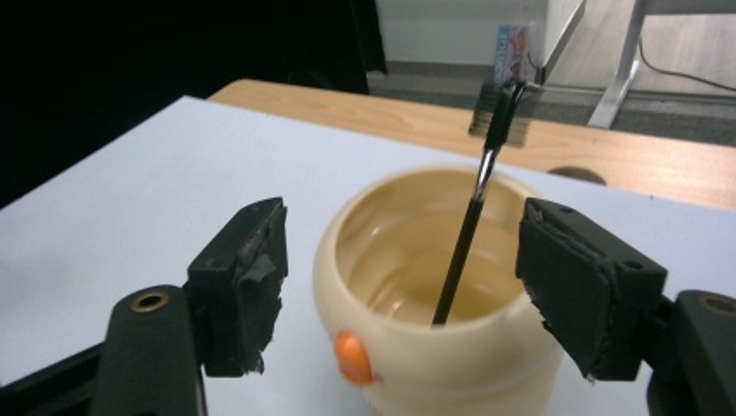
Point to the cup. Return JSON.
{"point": [434, 363]}
